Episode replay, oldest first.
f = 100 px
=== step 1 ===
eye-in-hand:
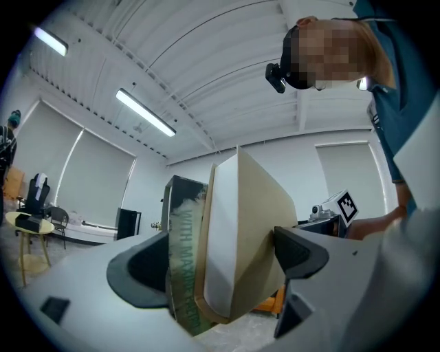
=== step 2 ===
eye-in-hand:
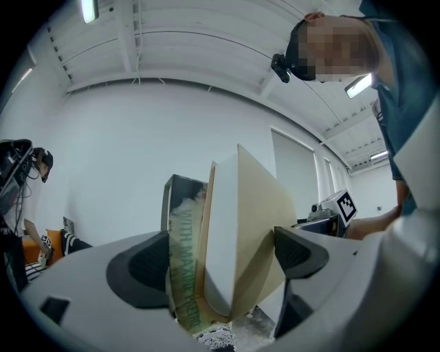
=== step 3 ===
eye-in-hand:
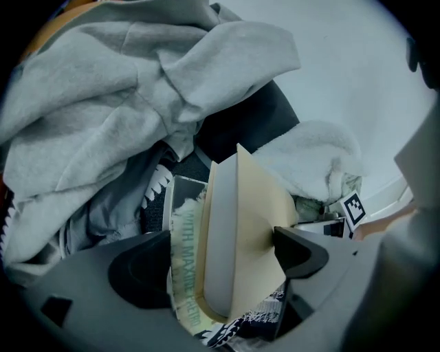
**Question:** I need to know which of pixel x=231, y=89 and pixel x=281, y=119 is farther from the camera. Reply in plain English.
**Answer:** Of pixel x=231, y=89 and pixel x=281, y=119, the one sitting further away is pixel x=281, y=119.

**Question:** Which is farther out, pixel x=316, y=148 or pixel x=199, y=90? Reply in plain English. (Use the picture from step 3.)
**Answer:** Between pixel x=316, y=148 and pixel x=199, y=90, the one lying at greater depth is pixel x=316, y=148.

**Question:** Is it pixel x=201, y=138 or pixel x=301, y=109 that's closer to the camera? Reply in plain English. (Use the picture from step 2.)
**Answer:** Of the two, pixel x=201, y=138 and pixel x=301, y=109, the one nearest the camera is pixel x=201, y=138.

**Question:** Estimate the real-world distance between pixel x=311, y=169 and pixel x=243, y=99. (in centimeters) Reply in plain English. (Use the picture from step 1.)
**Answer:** A string stretched from pixel x=311, y=169 to pixel x=243, y=99 would measure 162 centimetres.

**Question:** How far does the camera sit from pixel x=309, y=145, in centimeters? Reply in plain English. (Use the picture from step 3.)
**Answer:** The camera is separated from pixel x=309, y=145 by 20 centimetres.

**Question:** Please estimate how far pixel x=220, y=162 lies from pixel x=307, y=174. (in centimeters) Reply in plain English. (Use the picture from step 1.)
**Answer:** As the crow flies, pixel x=220, y=162 to pixel x=307, y=174 is 178 centimetres.

